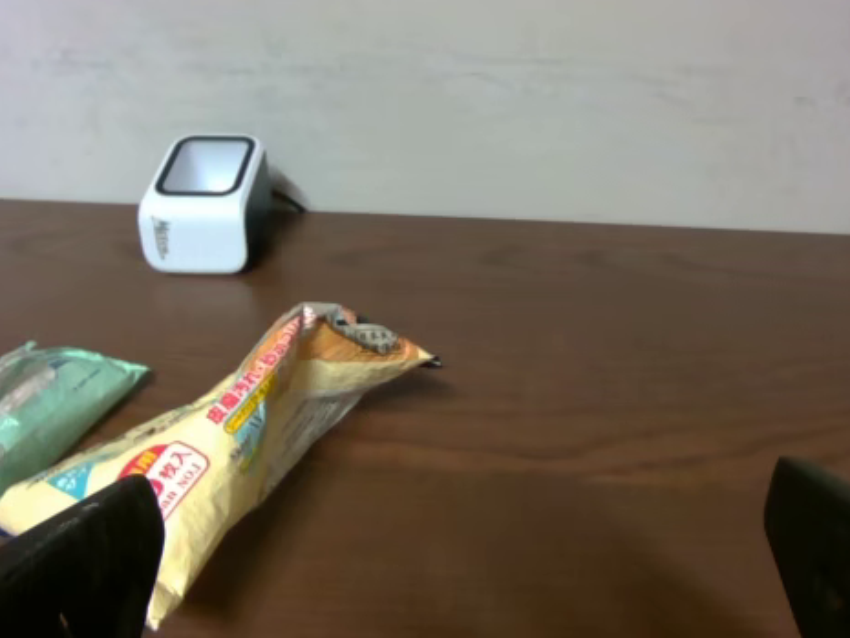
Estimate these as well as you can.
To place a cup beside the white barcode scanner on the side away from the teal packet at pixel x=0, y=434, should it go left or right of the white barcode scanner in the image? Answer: Right.
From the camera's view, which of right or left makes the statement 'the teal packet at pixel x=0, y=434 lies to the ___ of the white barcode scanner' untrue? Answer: Right.
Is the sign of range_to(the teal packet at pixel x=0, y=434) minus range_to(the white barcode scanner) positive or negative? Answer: Negative.
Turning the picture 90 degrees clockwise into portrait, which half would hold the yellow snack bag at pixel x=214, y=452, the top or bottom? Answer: Top.
